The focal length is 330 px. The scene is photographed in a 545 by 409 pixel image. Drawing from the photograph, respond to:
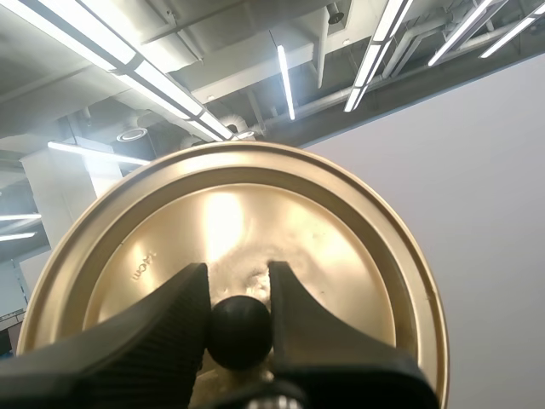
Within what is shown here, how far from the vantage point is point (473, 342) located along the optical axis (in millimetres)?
494

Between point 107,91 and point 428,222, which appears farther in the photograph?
point 107,91

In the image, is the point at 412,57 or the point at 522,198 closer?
the point at 522,198

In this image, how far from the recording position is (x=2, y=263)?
451.1 centimetres

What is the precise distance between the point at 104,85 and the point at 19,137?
156.9cm

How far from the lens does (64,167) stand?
12.101 ft

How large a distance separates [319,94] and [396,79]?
1.27 metres

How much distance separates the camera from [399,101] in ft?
17.37

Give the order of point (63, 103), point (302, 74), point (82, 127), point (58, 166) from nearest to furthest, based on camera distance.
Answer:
1. point (63, 103)
2. point (82, 127)
3. point (58, 166)
4. point (302, 74)

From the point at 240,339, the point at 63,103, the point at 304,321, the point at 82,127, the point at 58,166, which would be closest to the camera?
the point at 304,321

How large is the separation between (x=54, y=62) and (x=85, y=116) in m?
1.08

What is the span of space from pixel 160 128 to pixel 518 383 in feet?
14.51

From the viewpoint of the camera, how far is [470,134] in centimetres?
47.7

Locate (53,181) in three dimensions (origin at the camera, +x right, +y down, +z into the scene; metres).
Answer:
(-2.552, -0.244, 3.715)

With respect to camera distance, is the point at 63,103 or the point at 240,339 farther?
the point at 63,103

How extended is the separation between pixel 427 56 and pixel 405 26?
3.564 feet

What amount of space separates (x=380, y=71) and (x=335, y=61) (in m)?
0.70

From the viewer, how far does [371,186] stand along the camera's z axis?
49.5 centimetres

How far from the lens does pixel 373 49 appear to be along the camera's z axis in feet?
10.46

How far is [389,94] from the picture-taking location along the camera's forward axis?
5297mm

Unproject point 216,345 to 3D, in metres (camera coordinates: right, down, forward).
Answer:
(-0.022, 0.050, 0.117)

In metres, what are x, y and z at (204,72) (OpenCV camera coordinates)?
(-0.770, -1.374, 3.446)

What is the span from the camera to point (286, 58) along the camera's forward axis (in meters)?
4.05
